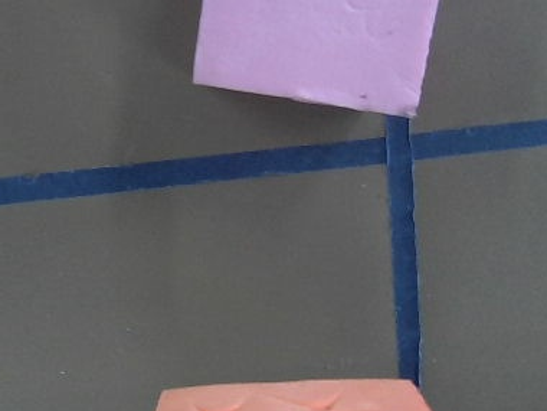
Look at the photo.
Measured in 3D, the distance from the surface at (x=318, y=144) to the surface at (x=127, y=297) is 9.1 cm.
The distance of the surface at (x=448, y=23) from the surface at (x=3, y=326) is about 19.7 cm.
In this image, the depth of the surface at (x=128, y=58) is roughly 23.4 cm.
From the lens, the surface at (x=127, y=297) is about 24.9 cm away.
In this image, the depth of the surface at (x=318, y=144) is roughly 24.6 cm.
From the viewpoint of this photo, the surface at (x=3, y=326) is 24.6 cm away.
